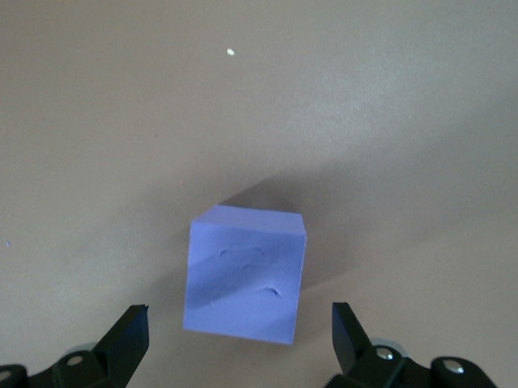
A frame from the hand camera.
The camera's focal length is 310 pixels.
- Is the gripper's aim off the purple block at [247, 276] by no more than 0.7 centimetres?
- No.
